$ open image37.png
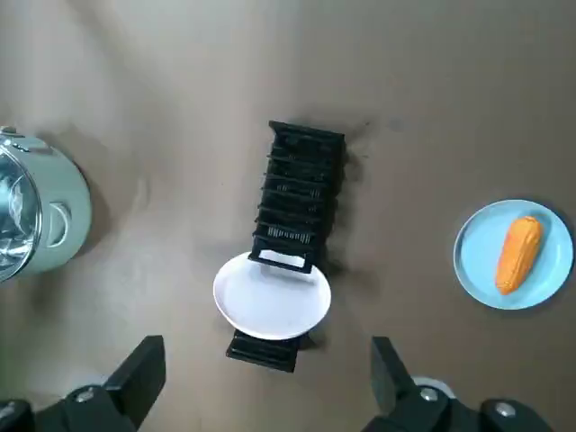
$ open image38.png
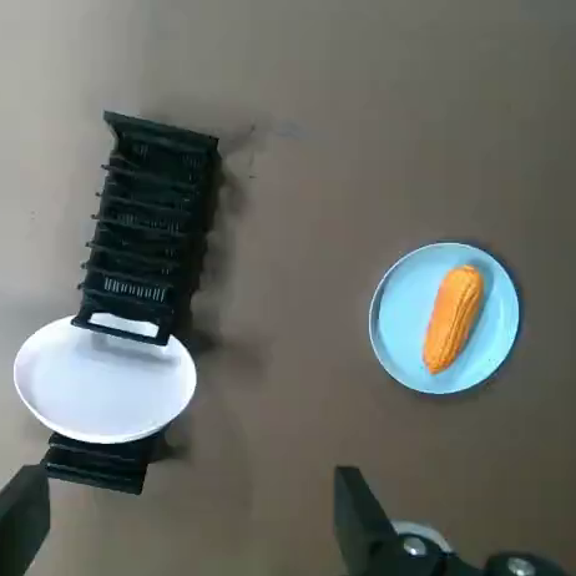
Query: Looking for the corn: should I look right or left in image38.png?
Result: Right
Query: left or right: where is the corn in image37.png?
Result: Right
